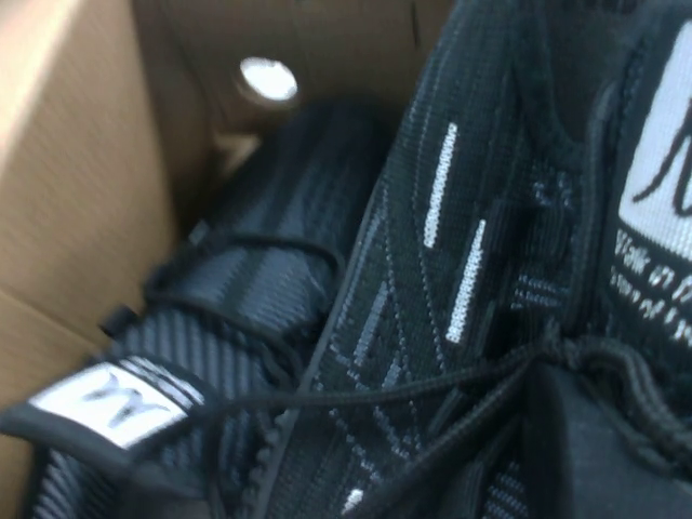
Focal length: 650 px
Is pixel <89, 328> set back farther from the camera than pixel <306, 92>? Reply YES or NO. NO
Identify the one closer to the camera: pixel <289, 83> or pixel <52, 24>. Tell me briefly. Should be pixel <52, 24>.
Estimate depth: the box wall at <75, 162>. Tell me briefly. Maybe 0.219m.
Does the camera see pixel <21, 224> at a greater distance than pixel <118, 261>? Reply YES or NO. NO
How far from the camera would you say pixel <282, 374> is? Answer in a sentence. It's about 0.209m away.
